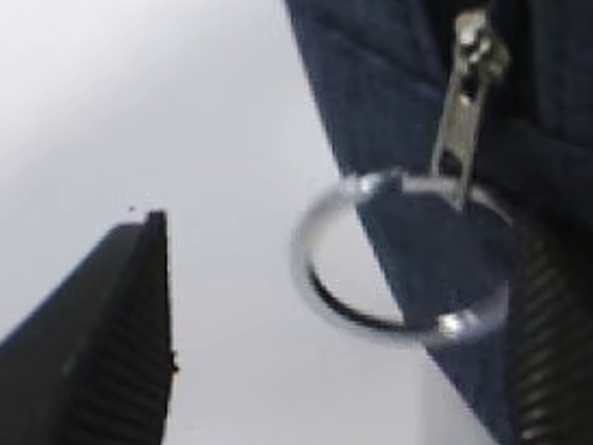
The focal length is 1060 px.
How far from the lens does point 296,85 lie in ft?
0.879

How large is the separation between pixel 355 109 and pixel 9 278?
0.137 meters

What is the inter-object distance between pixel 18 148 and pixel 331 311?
0.360ft

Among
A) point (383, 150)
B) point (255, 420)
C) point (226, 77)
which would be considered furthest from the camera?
point (226, 77)

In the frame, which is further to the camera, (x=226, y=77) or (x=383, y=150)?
(x=226, y=77)

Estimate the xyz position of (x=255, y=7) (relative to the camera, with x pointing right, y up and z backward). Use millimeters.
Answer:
(-12, 60, -294)

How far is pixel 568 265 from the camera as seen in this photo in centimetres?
10.3

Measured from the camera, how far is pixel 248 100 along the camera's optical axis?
26.7cm

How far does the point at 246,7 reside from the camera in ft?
0.969

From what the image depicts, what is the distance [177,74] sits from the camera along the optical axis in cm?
28.2

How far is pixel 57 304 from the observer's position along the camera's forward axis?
9.9 cm

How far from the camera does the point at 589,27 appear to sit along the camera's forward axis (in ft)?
0.282

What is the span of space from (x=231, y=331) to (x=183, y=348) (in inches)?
0.39

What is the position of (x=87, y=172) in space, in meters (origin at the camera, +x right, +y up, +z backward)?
(-0.051, 0.012, -0.264)

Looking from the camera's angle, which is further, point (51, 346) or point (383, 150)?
point (383, 150)

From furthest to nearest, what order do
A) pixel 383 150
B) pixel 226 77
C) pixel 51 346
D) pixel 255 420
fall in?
pixel 226 77 > pixel 255 420 > pixel 383 150 > pixel 51 346

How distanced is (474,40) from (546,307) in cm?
2.7

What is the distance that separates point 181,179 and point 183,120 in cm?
2.1

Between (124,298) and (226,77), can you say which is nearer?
(124,298)

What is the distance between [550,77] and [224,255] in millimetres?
144

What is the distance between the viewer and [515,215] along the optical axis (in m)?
0.118

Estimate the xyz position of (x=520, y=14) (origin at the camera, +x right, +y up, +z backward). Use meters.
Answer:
(0.020, 0.019, -0.095)

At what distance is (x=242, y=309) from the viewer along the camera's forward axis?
224 millimetres
